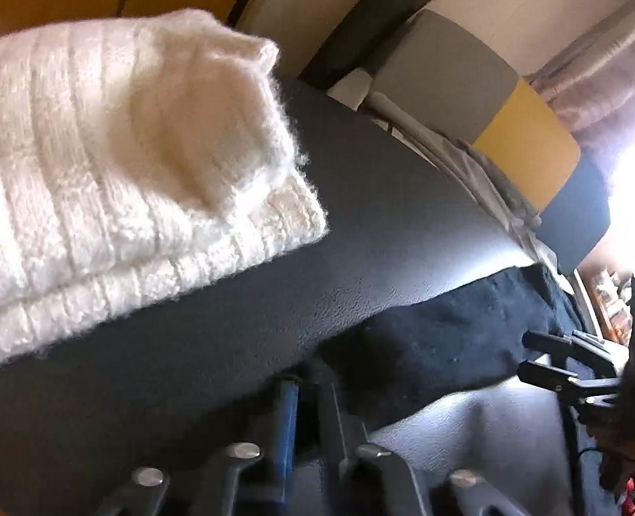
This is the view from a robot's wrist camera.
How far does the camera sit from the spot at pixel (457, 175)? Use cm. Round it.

78 cm.

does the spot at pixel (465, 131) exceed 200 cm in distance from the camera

Nope.

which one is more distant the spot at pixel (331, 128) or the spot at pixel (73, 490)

The spot at pixel (331, 128).

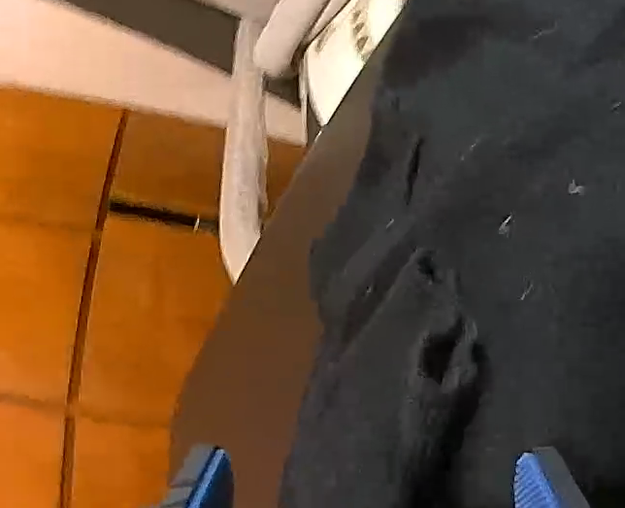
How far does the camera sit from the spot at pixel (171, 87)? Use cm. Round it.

141 cm.

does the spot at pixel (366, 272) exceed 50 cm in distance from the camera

Nope.

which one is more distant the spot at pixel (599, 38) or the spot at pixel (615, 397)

The spot at pixel (599, 38).

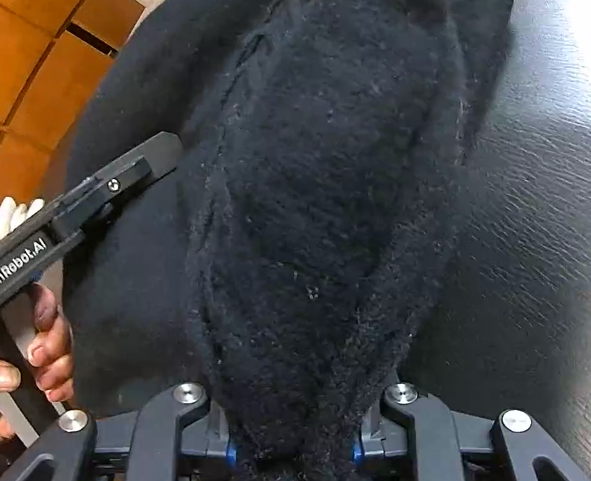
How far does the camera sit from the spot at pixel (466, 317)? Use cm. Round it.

12 cm.

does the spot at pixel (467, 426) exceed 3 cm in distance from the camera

Yep.

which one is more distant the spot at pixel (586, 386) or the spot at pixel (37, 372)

The spot at pixel (37, 372).

